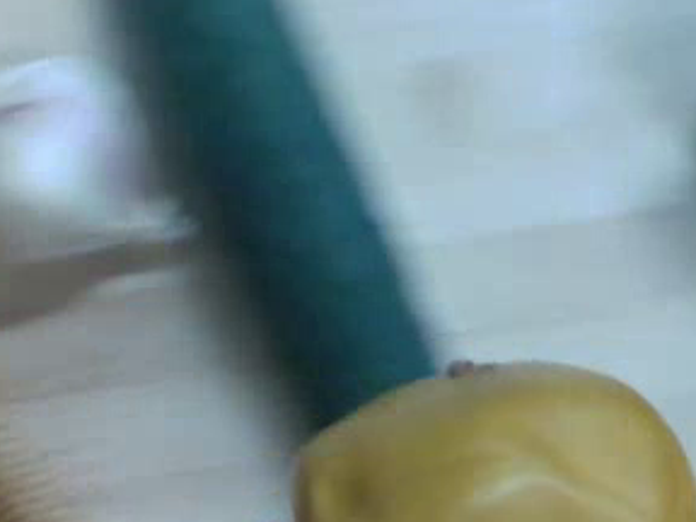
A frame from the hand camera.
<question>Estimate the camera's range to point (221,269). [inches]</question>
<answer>14.4 inches</answer>
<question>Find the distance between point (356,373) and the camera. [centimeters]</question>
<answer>33.0 centimeters</answer>
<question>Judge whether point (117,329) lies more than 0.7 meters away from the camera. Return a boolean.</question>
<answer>false</answer>
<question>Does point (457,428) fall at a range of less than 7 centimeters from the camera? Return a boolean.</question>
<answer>false</answer>
